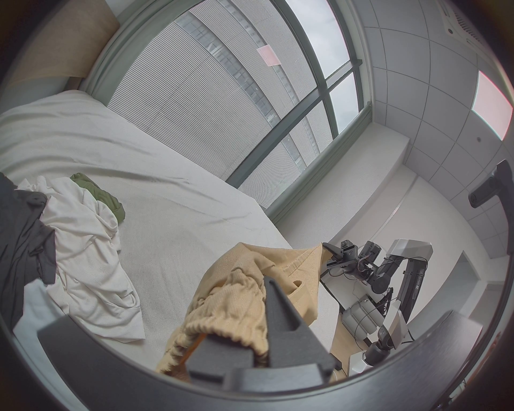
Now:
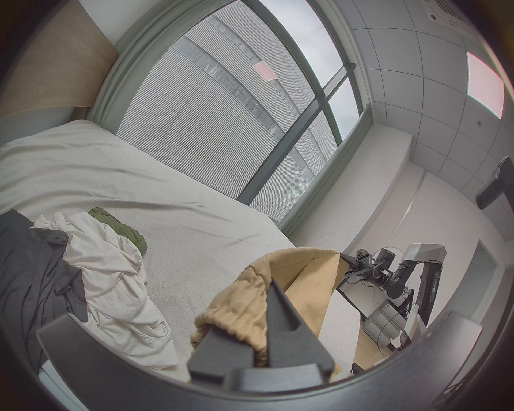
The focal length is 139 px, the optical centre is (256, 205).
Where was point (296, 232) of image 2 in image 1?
[283, 220]
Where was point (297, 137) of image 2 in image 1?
[293, 124]
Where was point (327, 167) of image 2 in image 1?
[319, 158]
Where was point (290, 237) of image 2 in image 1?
[277, 224]
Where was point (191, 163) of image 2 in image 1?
[182, 140]
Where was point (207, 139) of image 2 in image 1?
[200, 117]
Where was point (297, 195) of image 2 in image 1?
[287, 184]
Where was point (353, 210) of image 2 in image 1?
[341, 204]
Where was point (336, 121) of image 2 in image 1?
[335, 114]
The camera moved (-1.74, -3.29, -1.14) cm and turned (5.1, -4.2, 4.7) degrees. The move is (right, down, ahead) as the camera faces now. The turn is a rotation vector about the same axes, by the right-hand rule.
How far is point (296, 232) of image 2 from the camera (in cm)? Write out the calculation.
In image 1: (283, 220)
Lens distortion: small
Corrected for the turn = (283, 220) rotated by (-5.1, 4.2, -4.7) degrees = (296, 230)
Disparity in y = 230 - 232 = -2 px, too small to triangulate
Estimated depth ≈ 220.2 cm
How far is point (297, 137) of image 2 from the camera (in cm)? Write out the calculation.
In image 1: (293, 124)
Lens distortion: too large to triangulate
Estimated depth ≈ 142.0 cm
